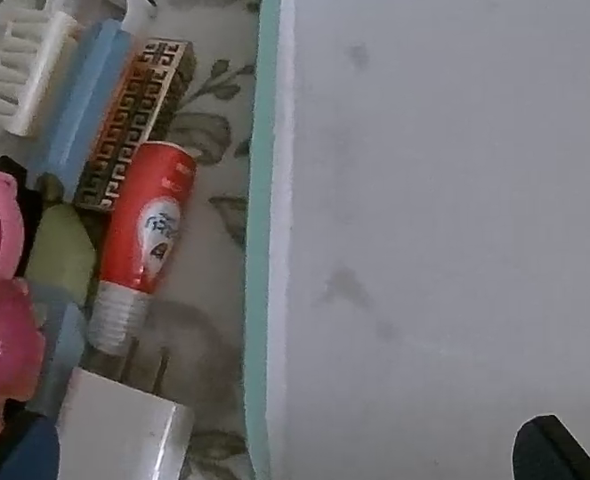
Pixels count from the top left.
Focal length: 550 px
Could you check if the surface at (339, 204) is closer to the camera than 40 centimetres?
Yes.

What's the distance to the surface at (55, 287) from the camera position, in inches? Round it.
7 inches.

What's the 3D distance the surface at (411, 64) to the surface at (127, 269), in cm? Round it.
13 centimetres.

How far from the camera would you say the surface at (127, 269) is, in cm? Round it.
18 centimetres.

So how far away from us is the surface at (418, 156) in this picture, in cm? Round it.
19 centimetres.

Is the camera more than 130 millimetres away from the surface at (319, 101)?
Yes.

